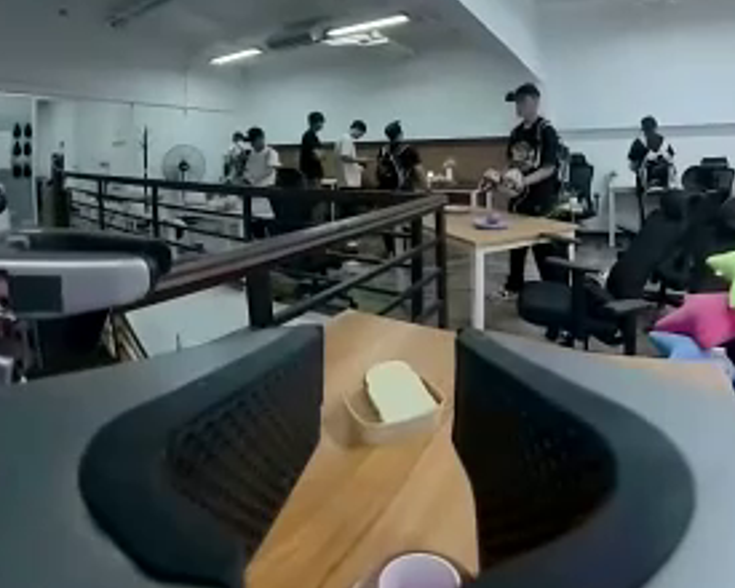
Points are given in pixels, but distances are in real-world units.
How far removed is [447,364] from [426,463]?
13.18 inches

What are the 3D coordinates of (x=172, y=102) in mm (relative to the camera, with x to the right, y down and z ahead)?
(-3369, -2988, 5890)

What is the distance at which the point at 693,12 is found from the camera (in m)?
3.41

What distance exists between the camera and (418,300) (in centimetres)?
232.4

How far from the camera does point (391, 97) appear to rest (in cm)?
600.6

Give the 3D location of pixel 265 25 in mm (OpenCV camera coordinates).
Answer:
(-1747, -4212, 5425)

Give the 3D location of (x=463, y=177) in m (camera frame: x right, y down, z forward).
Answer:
(1.491, -1.728, 5.926)

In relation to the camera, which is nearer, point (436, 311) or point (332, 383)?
point (332, 383)

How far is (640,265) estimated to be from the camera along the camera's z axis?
1.81 m

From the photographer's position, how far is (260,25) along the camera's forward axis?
5.43m

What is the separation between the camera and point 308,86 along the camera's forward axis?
20.322ft

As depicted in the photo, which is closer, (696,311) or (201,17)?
(696,311)

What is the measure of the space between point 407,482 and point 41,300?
0.58m

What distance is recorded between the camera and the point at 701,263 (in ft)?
4.57

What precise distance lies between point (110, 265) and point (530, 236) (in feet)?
7.96

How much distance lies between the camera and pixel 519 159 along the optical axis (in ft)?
9.57

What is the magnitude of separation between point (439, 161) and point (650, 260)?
4.73 metres

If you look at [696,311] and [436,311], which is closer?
[696,311]

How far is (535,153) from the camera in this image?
2809mm

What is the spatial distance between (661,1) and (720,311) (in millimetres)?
5185

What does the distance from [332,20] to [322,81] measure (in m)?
1.20

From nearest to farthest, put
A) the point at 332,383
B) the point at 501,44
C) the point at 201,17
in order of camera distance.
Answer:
the point at 332,383 → the point at 501,44 → the point at 201,17

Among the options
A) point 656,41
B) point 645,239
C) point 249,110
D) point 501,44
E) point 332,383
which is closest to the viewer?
point 332,383
